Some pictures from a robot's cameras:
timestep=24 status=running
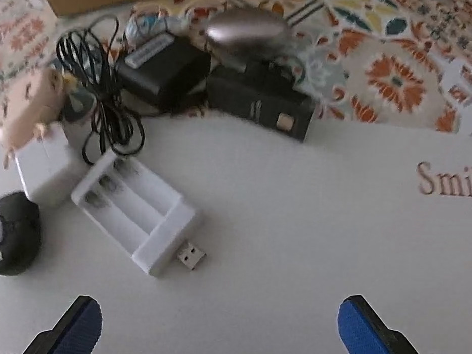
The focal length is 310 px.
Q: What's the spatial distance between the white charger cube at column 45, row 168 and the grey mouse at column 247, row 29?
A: ~16.4 cm
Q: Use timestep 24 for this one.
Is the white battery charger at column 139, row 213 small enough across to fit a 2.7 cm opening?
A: no
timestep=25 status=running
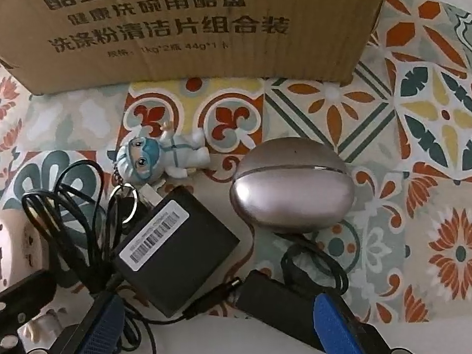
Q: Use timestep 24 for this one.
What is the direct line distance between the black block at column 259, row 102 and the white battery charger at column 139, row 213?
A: ~9.8 cm
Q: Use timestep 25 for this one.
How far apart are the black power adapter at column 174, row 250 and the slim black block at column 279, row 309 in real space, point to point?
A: ~5.6 cm
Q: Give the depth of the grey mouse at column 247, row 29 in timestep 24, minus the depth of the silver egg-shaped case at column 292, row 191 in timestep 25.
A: 4.5 cm
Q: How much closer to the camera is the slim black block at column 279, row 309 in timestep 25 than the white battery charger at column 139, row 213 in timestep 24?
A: 5.0 cm
